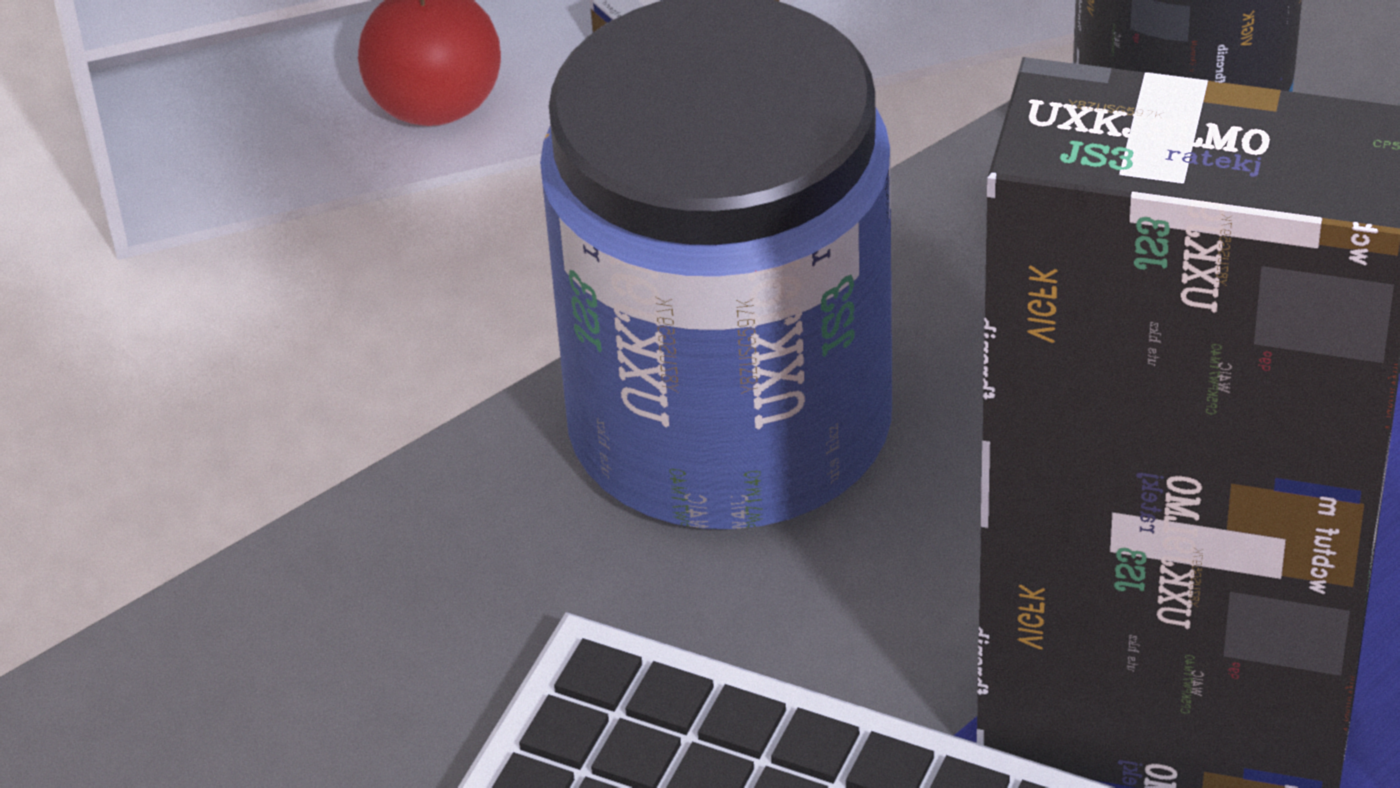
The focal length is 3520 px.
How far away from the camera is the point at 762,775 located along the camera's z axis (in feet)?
2.708

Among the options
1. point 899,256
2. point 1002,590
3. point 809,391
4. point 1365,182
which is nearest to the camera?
point 1365,182

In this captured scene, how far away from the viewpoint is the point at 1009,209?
2.344 ft

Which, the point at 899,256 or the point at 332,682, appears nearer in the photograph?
the point at 332,682

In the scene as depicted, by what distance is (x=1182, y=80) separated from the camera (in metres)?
0.727

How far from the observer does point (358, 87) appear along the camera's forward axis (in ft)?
6.897

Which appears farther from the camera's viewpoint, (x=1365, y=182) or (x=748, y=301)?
(x=748, y=301)

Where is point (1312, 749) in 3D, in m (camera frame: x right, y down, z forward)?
(0.141, 0.082, 0.812)

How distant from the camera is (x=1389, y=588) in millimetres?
879

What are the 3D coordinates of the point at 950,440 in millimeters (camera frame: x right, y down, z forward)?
(66, 12, 921)

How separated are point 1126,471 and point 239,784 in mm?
236

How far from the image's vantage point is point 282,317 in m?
1.979

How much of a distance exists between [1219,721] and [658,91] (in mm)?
200

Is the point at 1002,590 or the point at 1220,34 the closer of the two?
the point at 1002,590

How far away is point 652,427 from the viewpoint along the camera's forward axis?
87.4cm

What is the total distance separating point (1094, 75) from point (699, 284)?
0.453 ft

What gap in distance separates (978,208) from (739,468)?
5.60 inches

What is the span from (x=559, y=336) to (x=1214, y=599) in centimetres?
19.5

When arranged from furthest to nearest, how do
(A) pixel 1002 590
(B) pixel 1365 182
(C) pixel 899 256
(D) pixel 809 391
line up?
(C) pixel 899 256 > (D) pixel 809 391 > (A) pixel 1002 590 > (B) pixel 1365 182

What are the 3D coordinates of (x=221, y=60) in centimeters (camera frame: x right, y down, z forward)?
(-28.9, -20.1, 212.5)

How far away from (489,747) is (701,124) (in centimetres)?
15.7

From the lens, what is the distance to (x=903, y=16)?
83.67 inches

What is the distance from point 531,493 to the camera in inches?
36.00
